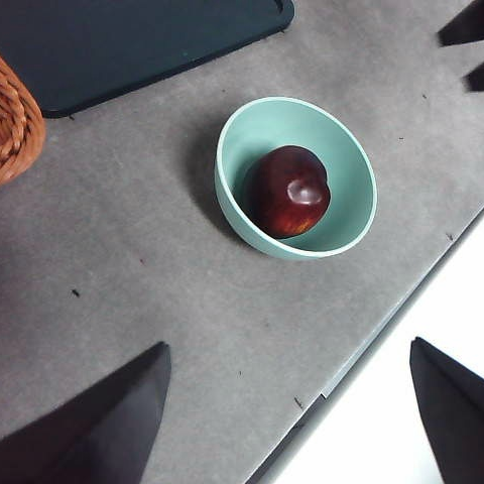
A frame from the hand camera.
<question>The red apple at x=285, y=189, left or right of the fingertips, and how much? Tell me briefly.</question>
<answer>Looks like 0.5 centimeters to the left.</answer>
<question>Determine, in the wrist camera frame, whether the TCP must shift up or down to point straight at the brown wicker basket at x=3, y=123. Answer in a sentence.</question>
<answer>The gripper should go up.</answer>
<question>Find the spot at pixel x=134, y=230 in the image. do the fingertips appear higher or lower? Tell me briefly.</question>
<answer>The fingertips are lower in the image.</answer>
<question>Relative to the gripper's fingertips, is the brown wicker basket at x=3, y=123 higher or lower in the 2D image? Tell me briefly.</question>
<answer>In the 2D image, the brown wicker basket at x=3, y=123 appears higher than the gripper's fingertips.</answer>
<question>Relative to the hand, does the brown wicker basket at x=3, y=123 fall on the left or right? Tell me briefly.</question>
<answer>Left for the brown wicker basket at x=3, y=123.</answer>
